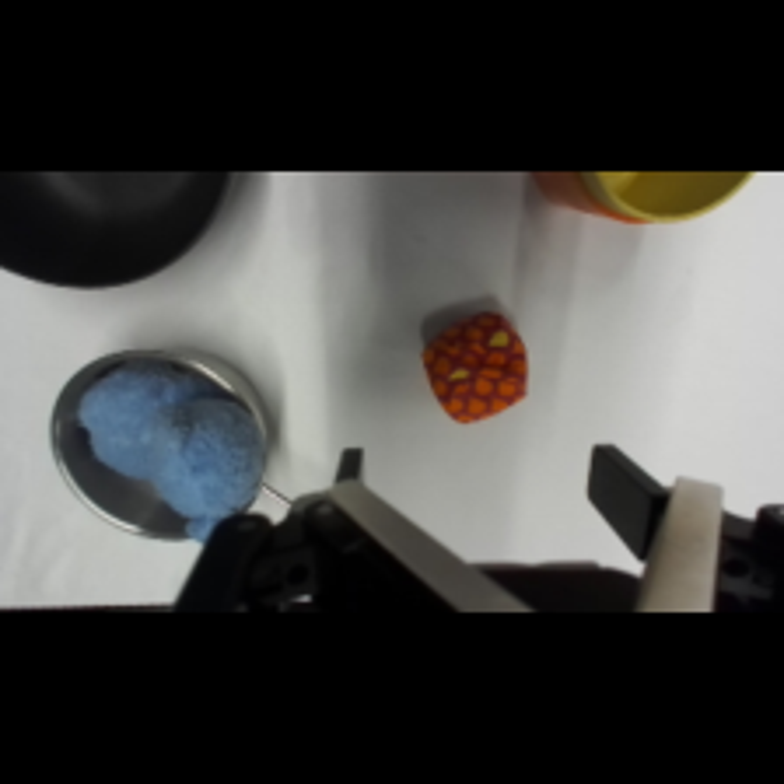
Is the table at (369, 316) or the ball at (474, 365) the nearer one?
The ball.
Edge to edge, how wide is the ball at (474, 365) (centimetres)?
~6.0 centimeters.
